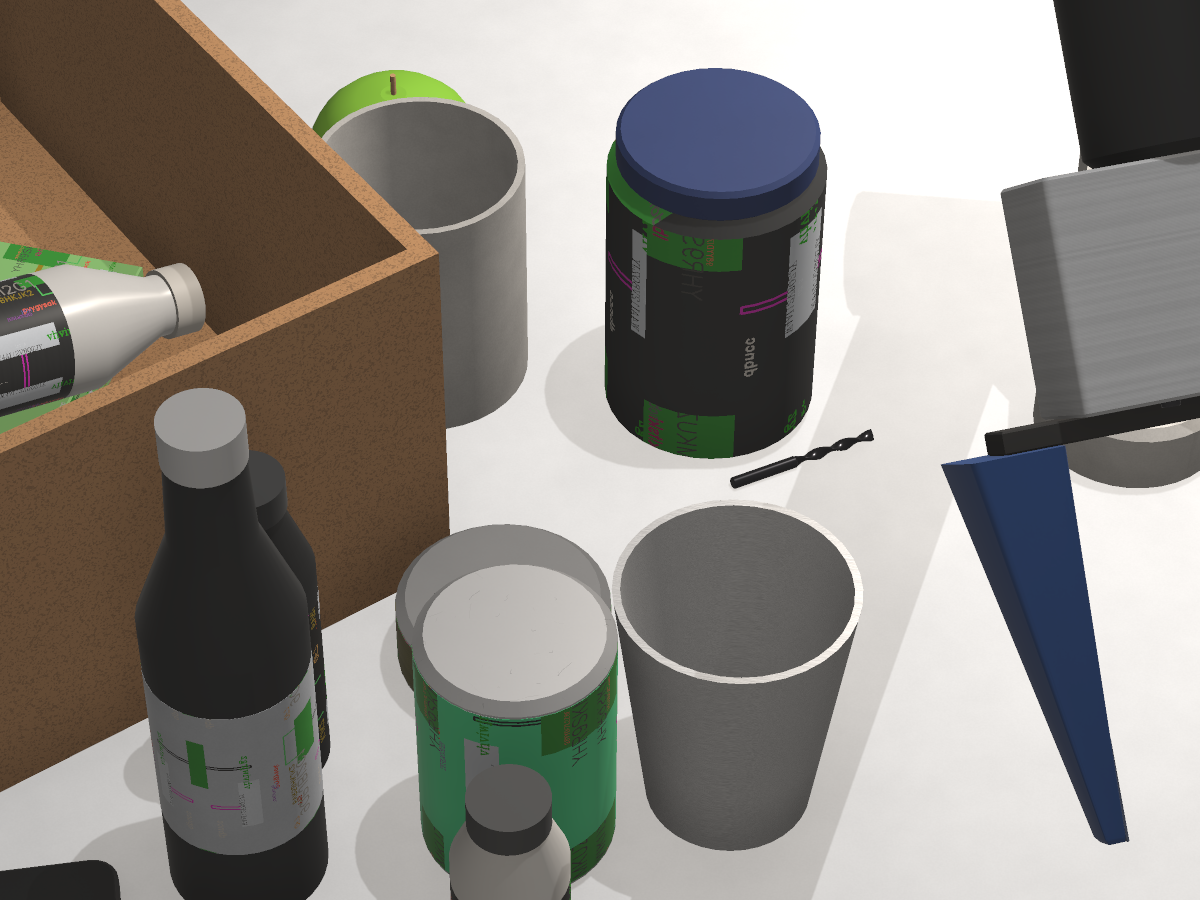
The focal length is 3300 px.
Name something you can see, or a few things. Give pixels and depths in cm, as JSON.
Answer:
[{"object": "jar", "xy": [713, 262], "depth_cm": 131.2}, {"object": "cup", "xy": [739, 624], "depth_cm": 125.7}]

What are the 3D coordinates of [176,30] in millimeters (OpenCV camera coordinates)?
(-172, -170, 1337)

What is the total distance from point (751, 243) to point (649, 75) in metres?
0.295

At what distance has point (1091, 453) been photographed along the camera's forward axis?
1.374m

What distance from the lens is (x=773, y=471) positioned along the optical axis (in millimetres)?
1387

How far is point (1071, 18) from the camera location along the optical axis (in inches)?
32.63

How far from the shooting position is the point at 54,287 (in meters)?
1.345

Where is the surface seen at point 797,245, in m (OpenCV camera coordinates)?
(0.079, -0.082, 1.323)

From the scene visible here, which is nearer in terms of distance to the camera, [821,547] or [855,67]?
[821,547]

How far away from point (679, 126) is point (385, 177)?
0.514 feet

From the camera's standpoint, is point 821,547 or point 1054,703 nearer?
point 1054,703

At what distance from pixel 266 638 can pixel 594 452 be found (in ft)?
0.989

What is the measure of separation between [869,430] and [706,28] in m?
0.292

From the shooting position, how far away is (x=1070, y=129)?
61.23 inches

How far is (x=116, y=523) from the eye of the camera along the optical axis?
1.215m

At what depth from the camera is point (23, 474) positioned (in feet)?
3.839

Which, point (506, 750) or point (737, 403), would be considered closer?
point (506, 750)

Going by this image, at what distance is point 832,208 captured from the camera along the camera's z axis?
1.514 meters
